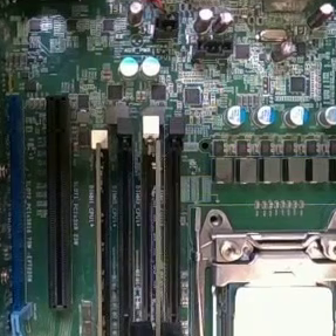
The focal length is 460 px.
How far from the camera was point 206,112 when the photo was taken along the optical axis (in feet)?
0.670

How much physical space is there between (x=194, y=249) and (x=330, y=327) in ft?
0.221

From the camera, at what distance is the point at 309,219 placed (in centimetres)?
20.8

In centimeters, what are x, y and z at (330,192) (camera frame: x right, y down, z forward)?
(7.1, 1.1, 20.9)

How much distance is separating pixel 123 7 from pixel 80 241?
10.3 cm

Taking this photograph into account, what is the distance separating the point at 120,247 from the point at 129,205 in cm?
1.9

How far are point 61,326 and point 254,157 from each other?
0.112 m

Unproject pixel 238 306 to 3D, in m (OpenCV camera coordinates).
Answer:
(0.030, 0.059, 0.198)

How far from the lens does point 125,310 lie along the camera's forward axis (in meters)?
0.196

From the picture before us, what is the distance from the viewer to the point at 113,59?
0.201 metres

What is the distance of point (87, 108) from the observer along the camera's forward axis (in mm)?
198

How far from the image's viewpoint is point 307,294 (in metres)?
0.202

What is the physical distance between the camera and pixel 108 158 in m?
0.191

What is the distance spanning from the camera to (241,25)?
0.207 m
